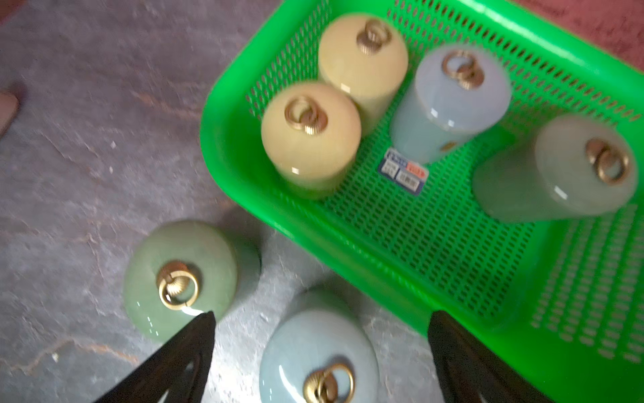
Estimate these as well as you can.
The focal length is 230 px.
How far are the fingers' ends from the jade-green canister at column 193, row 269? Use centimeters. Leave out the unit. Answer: 10.3
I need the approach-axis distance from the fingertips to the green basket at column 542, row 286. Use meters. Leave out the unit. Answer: 0.107
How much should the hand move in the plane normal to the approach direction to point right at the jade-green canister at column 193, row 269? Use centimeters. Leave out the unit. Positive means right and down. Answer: -8.5, 2.1
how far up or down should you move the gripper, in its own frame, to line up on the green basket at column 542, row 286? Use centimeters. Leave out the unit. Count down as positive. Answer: 9.0
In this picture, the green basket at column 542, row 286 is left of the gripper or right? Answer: right
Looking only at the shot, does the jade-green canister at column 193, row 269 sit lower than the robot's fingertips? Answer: no
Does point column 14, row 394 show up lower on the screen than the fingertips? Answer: yes
